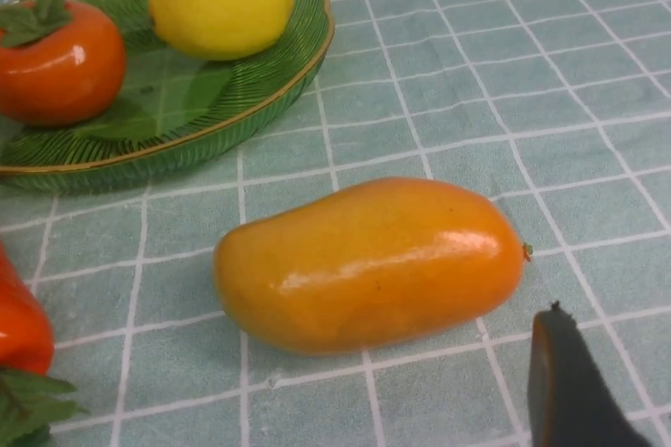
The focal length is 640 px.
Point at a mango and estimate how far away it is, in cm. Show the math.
Position in the image: (357, 273)
Endpoints: (223, 310), (510, 225)
Size in pixels = sqrt((510 - 223)^2 + (310 - 225)^2) = 299 px
Actual size: about 11.2 cm
Depth = focal length * actual size / size in pixels = 640 * 11.2 / 299 = 24.0 cm
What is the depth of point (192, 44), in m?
0.411
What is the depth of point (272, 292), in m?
0.227
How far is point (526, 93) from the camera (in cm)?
37.4
